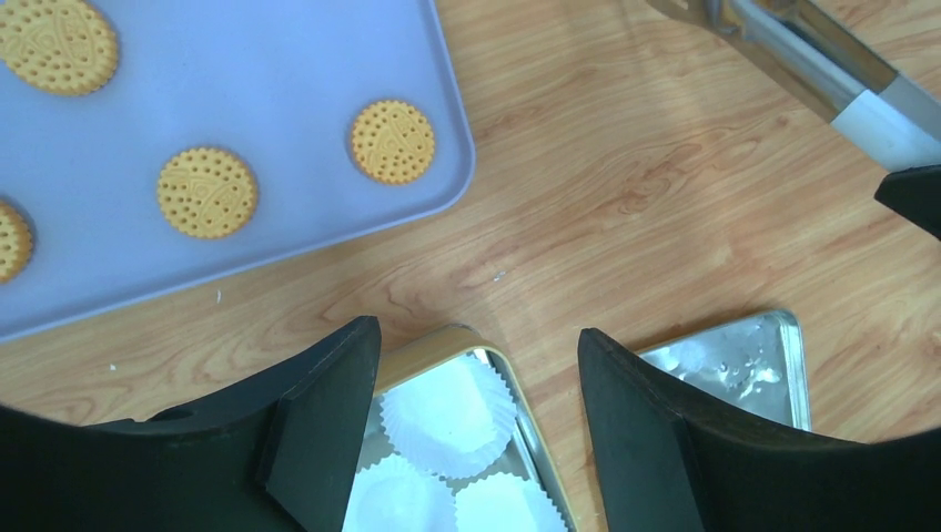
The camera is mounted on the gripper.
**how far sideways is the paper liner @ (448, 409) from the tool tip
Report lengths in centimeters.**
1.8 centimeters to the left.

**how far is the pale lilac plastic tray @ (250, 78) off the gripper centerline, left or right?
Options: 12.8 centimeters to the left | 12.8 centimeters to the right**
12.8 centimeters to the left

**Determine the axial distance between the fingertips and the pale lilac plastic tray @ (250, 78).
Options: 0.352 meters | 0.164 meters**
0.164 meters

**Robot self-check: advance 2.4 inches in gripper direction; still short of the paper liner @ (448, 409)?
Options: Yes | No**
No

